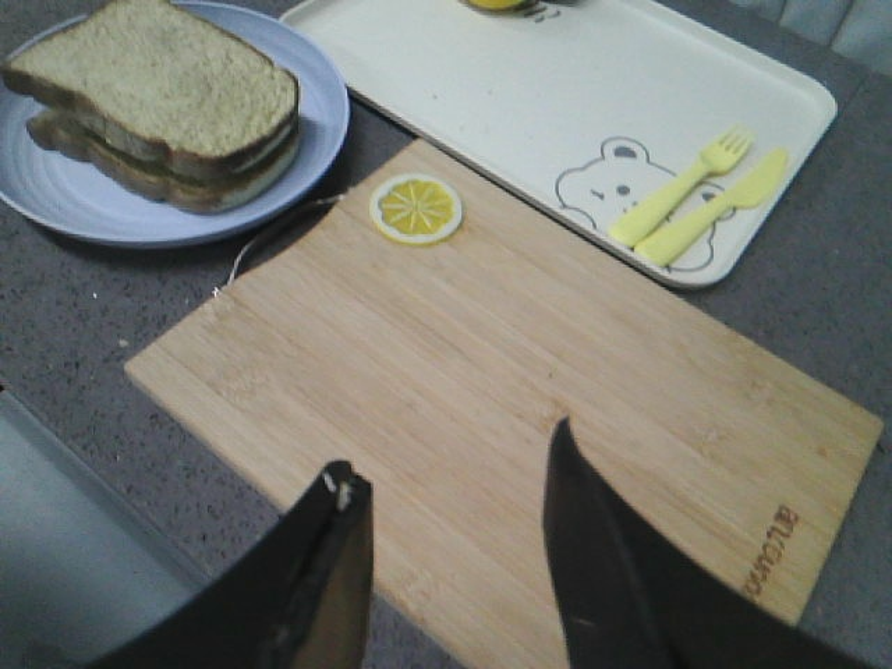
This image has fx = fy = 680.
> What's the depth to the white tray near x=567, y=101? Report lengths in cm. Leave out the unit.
52.3
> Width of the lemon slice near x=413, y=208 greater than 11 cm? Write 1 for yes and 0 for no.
0
